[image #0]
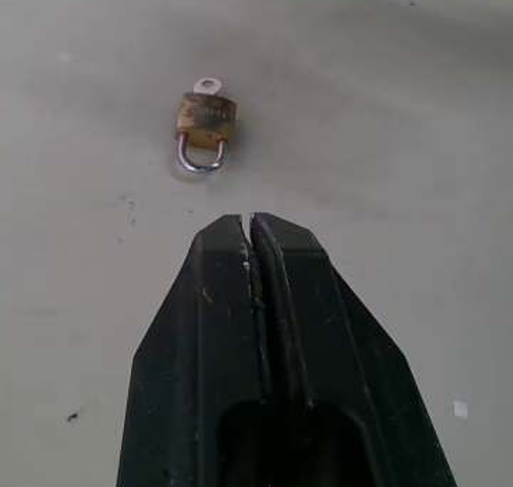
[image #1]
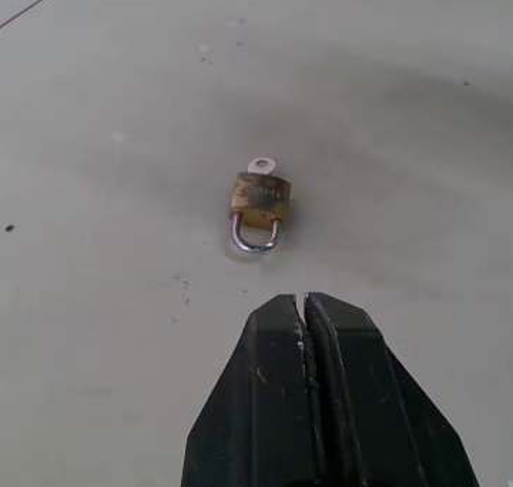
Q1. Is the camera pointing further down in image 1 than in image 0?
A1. No

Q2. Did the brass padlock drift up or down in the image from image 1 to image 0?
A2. Up

